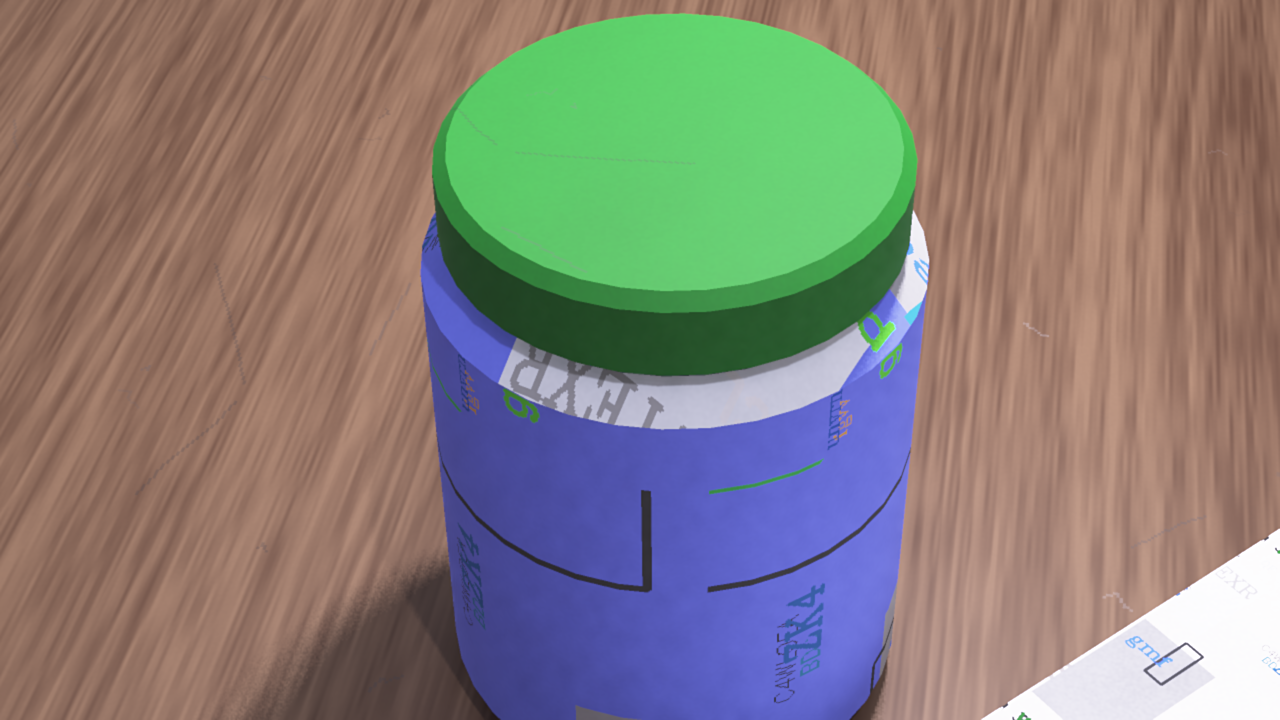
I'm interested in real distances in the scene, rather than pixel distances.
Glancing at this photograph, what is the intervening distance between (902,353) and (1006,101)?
7.61 inches

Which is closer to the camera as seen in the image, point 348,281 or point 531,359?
point 531,359

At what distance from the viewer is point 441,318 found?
1.031ft

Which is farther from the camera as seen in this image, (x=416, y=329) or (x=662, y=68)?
(x=416, y=329)

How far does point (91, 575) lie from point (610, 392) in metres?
0.135

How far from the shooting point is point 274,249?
45.9cm

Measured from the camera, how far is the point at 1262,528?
39.8 centimetres

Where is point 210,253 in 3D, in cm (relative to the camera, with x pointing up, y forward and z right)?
(2.2, 45.8, -8.8)

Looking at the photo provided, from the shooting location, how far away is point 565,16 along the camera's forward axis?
20.48 inches

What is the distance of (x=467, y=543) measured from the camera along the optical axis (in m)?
0.340

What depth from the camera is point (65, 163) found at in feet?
1.577

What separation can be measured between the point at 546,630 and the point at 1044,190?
0.184 m

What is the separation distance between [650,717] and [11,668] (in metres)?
0.114

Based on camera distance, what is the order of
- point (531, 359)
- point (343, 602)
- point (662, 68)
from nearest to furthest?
point (531, 359)
point (662, 68)
point (343, 602)

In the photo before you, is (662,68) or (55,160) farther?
(55,160)

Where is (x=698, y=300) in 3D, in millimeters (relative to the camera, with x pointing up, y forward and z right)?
(8, 288, 8)

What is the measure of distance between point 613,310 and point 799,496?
0.142 feet

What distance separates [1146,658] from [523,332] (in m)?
0.127

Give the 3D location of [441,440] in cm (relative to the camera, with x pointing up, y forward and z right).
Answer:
(-1.2, 33.5, -3.0)

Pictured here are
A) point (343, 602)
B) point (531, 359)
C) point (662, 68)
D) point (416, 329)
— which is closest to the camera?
point (531, 359)

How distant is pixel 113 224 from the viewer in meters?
0.465

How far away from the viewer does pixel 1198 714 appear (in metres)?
0.355

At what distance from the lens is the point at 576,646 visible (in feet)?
1.093
